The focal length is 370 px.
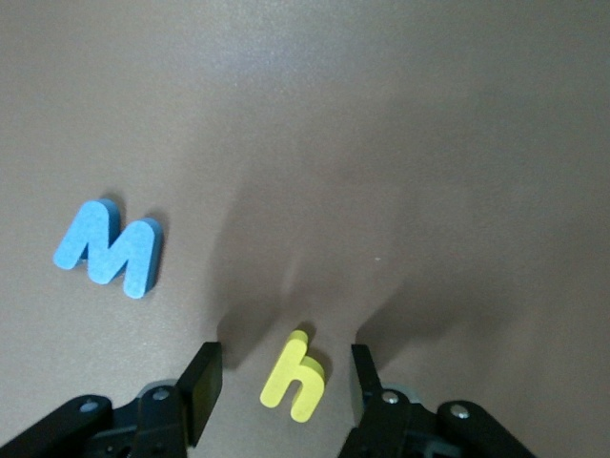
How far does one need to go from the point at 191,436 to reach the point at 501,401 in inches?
5.07

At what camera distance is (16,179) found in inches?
5.77

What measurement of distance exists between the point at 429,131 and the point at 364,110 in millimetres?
26

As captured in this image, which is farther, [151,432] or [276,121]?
[276,121]

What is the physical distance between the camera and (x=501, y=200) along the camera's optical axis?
5.74 inches

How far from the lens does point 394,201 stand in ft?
0.480

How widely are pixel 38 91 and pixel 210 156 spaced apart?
0.070 meters

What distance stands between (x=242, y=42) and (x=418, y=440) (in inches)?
5.73

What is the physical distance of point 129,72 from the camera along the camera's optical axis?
0.458 feet

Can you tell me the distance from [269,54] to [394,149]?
0.195 feet

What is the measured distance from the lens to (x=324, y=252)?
15.0cm

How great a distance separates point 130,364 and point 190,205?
0.075m

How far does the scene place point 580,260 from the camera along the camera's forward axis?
0.149m

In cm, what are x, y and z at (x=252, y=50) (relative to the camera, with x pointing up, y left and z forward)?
(6.9, 2.1, 13.8)

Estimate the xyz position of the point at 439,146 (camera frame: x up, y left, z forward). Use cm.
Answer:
(3.4, -5.1, 14.3)

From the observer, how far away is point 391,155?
0.471 feet

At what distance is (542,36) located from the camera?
0.136m

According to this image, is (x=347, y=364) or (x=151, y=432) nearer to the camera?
(x=151, y=432)

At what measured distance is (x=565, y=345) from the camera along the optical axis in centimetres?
15.5

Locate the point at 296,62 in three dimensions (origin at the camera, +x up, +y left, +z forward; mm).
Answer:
(64, 4, 139)

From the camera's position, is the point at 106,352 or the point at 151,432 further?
the point at 106,352

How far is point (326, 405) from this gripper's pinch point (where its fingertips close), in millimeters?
23

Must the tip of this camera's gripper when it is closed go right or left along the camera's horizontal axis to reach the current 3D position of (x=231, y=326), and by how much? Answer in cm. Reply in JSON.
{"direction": "left", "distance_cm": 2.2}

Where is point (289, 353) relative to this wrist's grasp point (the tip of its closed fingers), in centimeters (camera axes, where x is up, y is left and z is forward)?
(1.3, -0.3, -1.5)

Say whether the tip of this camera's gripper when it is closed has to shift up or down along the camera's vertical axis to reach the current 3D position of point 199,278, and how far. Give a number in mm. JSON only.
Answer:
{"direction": "up", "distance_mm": 44}
